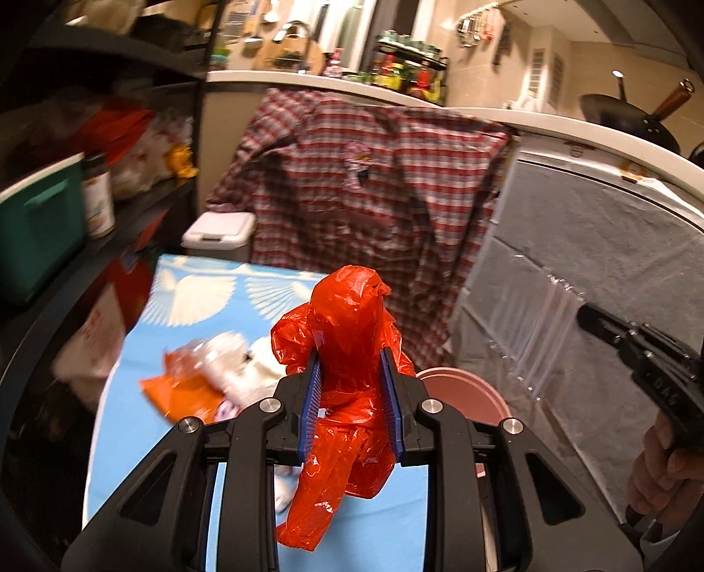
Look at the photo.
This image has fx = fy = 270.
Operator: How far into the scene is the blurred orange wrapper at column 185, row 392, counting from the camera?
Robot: Roughly 11 inches.
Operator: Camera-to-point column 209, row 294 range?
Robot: Roughly 19 inches.
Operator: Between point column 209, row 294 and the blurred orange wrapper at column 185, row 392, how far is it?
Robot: Roughly 10 inches.
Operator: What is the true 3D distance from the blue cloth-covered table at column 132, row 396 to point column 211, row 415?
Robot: Roughly 6 inches.
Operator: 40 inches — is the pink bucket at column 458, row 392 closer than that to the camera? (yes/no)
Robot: Yes.
